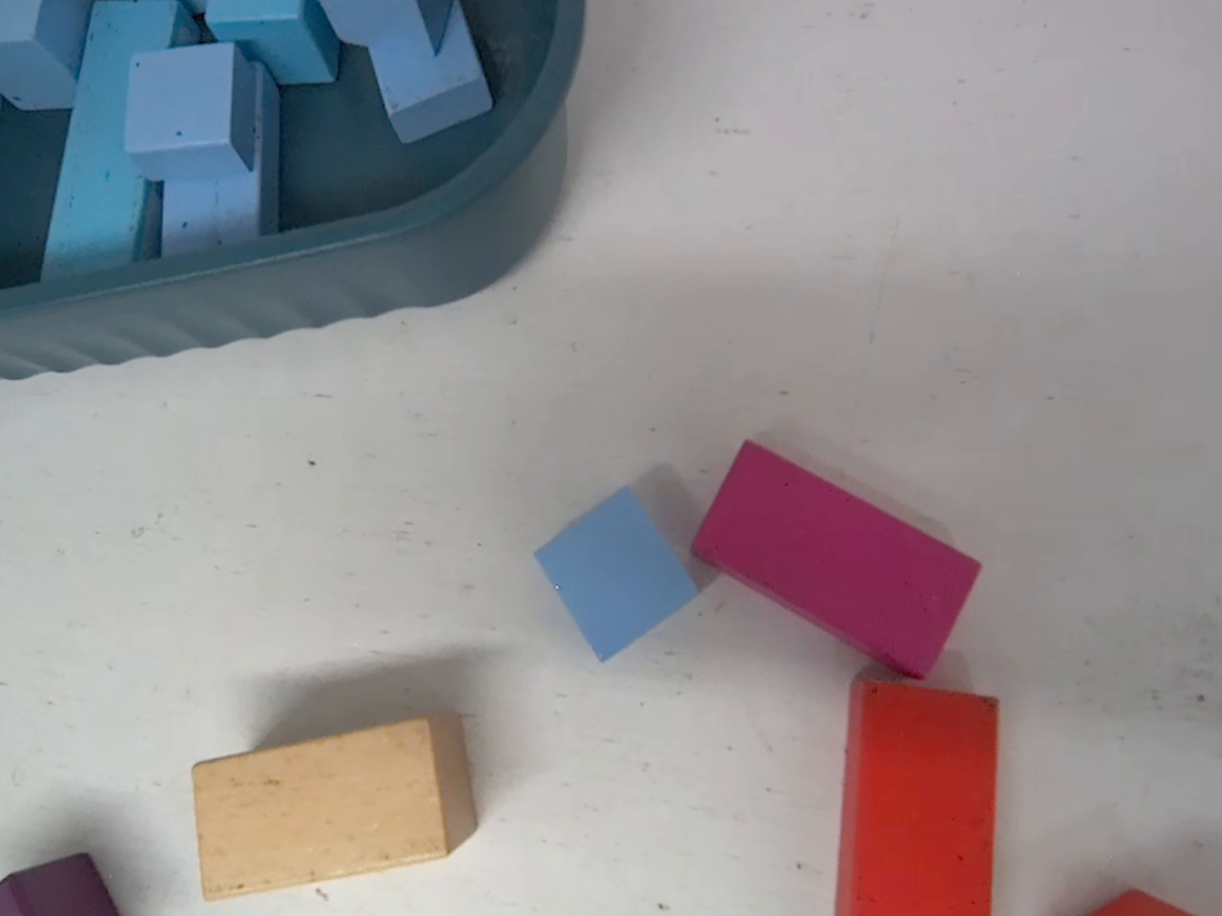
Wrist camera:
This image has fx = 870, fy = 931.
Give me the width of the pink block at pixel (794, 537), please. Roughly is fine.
3 cm
